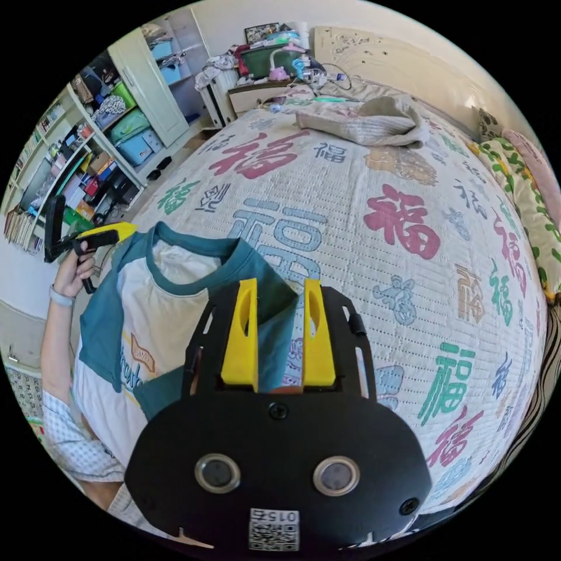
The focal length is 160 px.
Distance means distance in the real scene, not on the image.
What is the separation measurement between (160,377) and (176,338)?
59 millimetres

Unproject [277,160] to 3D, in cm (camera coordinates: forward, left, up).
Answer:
(24.2, 0.5, 21.7)

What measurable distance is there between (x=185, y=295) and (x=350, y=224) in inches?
8.45

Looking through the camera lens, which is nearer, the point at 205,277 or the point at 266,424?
the point at 266,424

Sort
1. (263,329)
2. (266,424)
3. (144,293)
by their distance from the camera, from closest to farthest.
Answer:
1. (266,424)
2. (263,329)
3. (144,293)

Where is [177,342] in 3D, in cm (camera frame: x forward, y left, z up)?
(15.9, 11.8, -6.7)

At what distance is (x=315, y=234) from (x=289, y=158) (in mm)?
172

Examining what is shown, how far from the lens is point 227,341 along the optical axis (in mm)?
72

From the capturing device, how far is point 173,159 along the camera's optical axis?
3.829ft

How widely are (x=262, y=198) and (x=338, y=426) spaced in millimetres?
243

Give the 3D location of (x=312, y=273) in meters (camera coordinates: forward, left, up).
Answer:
(0.174, -0.035, 0.012)

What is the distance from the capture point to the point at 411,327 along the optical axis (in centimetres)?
13.7

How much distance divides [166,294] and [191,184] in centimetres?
23.4

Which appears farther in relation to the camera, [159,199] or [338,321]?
[159,199]

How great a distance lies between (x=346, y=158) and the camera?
227mm

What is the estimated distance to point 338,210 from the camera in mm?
193

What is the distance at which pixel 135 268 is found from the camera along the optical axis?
0.699 feet

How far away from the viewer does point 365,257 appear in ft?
0.56

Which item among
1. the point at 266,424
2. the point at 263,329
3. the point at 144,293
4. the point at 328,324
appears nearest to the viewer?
the point at 266,424

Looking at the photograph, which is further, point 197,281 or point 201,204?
point 201,204

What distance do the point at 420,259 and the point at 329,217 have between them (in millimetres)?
127

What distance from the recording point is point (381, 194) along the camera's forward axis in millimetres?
194

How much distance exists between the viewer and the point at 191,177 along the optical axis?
0.28 m
